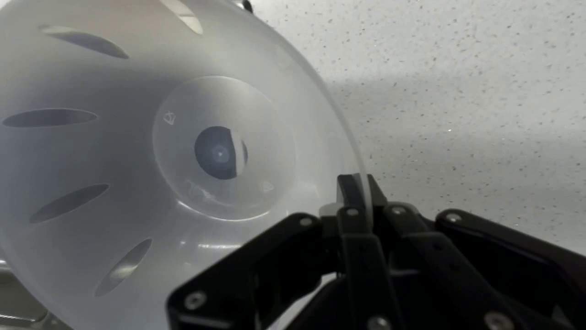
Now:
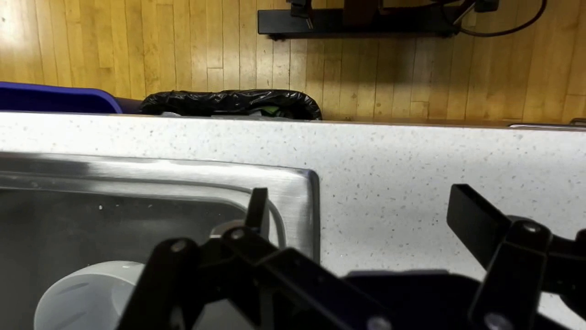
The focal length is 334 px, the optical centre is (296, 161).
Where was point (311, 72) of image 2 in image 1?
out of view
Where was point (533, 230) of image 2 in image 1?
on the gripper
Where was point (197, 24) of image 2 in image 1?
out of view
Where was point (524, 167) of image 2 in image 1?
out of view
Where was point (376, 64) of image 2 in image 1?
out of view
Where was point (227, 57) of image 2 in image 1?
out of view
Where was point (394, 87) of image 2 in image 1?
out of view
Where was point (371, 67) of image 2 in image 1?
out of view
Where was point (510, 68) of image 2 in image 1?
out of view
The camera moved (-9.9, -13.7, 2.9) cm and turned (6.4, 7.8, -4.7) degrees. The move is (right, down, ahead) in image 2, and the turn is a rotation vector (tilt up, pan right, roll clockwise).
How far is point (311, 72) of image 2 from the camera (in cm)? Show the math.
Match in image 1: out of view, so can't triangulate
Estimated depth ≈ 114.2 cm
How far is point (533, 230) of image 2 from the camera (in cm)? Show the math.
Match in image 1: it moves with the camera, so can't triangulate
Estimated depth ≈ 11.0 cm
